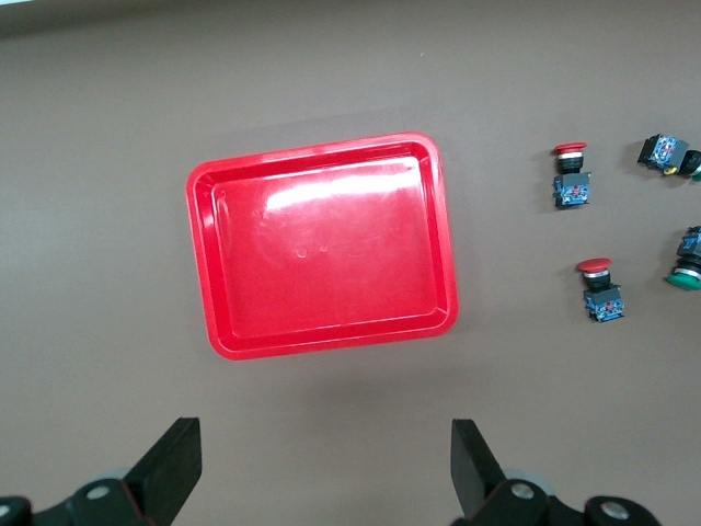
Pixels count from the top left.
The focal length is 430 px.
> Based on this wrist cam shot, is the red tray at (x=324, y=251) left of where the TCP is now? True or false?
True.
> Determine the axial distance between the fingertips and the red tray.
0.41 m.
> In the image, to point at the red tray, up or down for the end effector?
Up.
